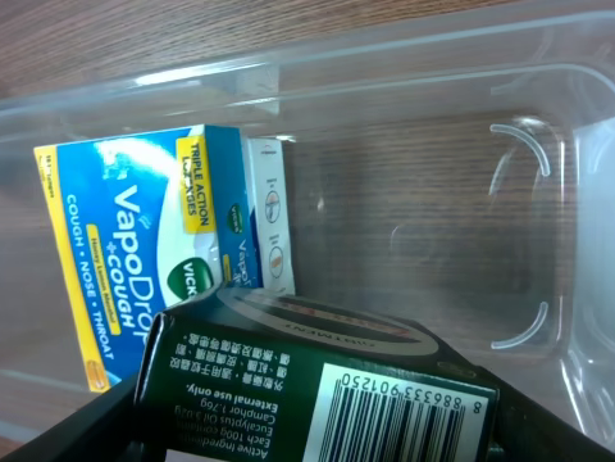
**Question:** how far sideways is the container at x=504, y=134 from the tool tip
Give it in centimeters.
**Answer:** Right by 7.8 centimeters.

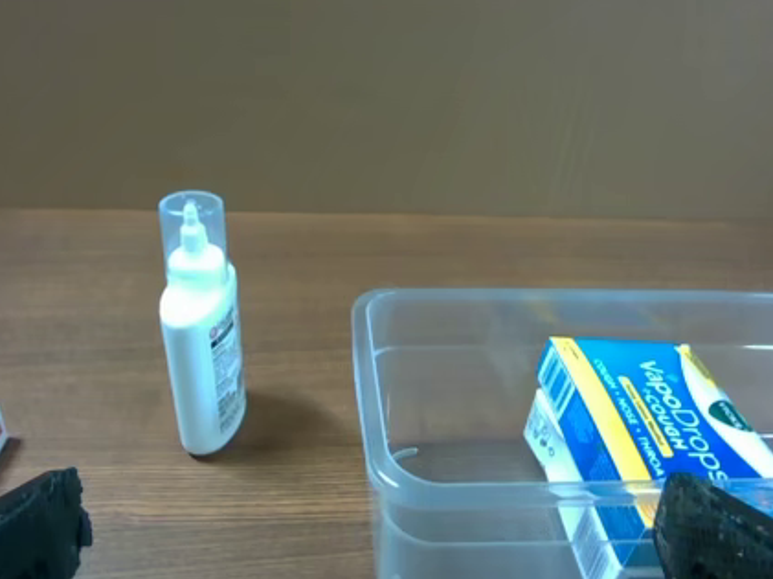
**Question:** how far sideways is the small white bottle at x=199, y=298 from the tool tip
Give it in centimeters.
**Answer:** Left by 8.4 centimeters.

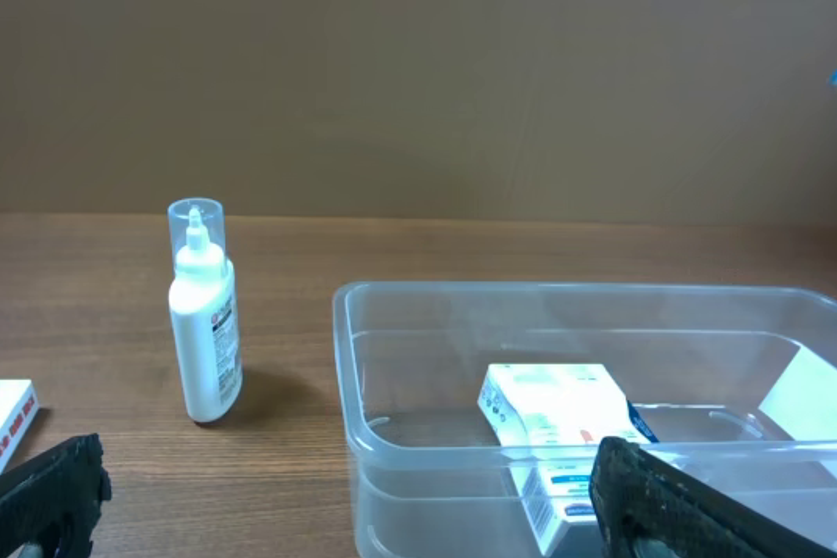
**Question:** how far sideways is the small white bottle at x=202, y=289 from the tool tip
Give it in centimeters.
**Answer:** Left by 8.4 centimeters.

